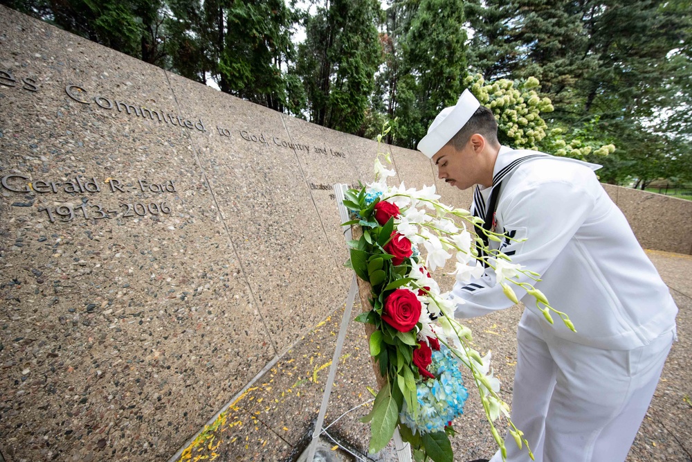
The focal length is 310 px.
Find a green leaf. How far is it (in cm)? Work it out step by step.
Position in the image: (383, 421)
Edge pixels: (378, 451), (388, 384)
Size in the image = √((388 − 378)² + (451 − 384)²) = 68 px
Actual size ≈ 14.2 cm
Depth = focal length × actual size / size in the image = 310 × 14.2 / 68 = 64.7 cm
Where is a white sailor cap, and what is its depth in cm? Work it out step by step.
Position in the image: (448, 124)
Edge pixels: (422, 152), (474, 96)
Size in the image = √((474 − 422)² + (152 − 96)²) = 76 px
Actual size ≈ 25.4 cm
Depth = focal length × actual size / size in the image = 310 × 25.4 / 76 = 103.6 cm
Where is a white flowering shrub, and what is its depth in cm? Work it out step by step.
Position in the image: (529, 120)
Edge pixels: (463, 81), (606, 154)
Size in the image = √((606 − 463)² + (154 − 81)²) = 161 px
Actual size ≈ 184.5 cm
Depth = focal length × actual size / size in the image = 310 × 184.5 / 161 = 355.2 cm
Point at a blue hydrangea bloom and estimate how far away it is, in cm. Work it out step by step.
Position in the image: (438, 395)
Edge pixels: (422, 433), (454, 356)
Size in the image = √((454 − 422)² + (433 − 356)²) = 83 px
Actual size ≈ 17.5 cm
Depth = focal length × actual size / size in the image = 310 × 17.5 / 83 = 65.4 cm
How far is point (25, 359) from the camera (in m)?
0.875
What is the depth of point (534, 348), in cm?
101.4
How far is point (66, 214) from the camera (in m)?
1.013
